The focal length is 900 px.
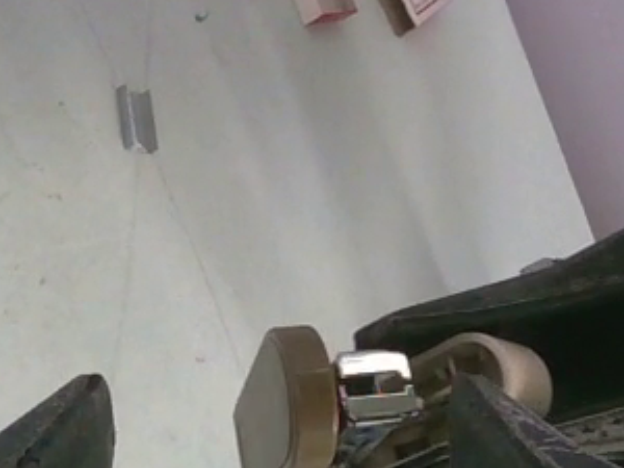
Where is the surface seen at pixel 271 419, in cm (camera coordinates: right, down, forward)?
(-0.8, 3.5, 16.5)

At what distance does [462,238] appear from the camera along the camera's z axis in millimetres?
548

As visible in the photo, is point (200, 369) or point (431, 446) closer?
point (431, 446)

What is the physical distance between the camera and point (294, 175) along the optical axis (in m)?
0.44

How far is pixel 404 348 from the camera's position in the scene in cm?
18.0

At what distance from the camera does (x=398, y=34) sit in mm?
553

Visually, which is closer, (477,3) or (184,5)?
(184,5)

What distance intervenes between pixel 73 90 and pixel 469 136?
0.32 m

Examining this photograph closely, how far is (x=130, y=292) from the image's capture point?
0.33 metres

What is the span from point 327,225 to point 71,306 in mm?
164

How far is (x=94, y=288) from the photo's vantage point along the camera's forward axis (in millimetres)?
322

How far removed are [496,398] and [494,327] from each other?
5.7cm

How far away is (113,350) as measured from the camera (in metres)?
0.32

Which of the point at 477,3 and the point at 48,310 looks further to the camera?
the point at 477,3

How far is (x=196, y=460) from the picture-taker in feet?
1.11

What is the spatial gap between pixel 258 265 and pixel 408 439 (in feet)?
0.77

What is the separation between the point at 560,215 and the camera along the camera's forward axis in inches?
26.72

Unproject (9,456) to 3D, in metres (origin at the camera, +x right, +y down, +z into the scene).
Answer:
(-0.036, 0.026, 0.104)

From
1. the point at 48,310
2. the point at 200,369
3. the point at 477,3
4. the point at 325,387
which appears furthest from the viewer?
the point at 477,3

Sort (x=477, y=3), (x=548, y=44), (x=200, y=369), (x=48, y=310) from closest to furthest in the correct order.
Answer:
(x=48, y=310), (x=200, y=369), (x=477, y=3), (x=548, y=44)

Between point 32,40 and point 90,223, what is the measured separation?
0.07 meters

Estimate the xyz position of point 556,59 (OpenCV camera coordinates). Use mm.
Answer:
(199, -141, 744)

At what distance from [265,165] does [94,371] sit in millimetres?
145
